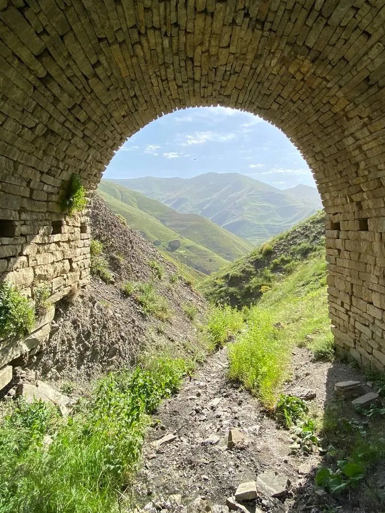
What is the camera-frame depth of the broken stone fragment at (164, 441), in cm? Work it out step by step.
Opposite edges: (152, 446), (175, 435)
Real span parallel to the image plane ≈ 32.8 cm
Span in pixels = √((175 − 152)² + (446 − 435)²) = 25 px
Focal length ≈ 340 px
Depth = focal length × real span ÷ span in pixels = 340 × 32.8 ÷ 25 = 446.1 cm
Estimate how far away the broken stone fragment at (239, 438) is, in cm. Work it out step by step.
Opposite edges: (227, 441), (248, 441)
Real span parallel to the image plane ≈ 27.5 cm
Span in pixels = 248 − 227 = 21 px
Depth = focal length × real span ÷ span in pixels = 340 × 27.5 ÷ 21 = 445.2 cm
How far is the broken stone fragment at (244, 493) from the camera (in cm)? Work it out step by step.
Opposite edges: (234, 493), (258, 493)
Real span parallel to the image plane ≈ 23.8 cm
Span in pixels = 258 − 234 = 24 px
Depth = focal length × real span ÷ span in pixels = 340 × 23.8 ÷ 24 = 337.2 cm
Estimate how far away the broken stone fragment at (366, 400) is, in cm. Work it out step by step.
Opposite edges: (353, 406), (378, 394)
Real span parallel to the image plane ≈ 38.4 cm
Span in pixels = √((378 − 353)² + (406 − 394)²) = 28 px
Depth = focal length × real span ÷ span in pixels = 340 × 38.4 ÷ 28 = 466.3 cm
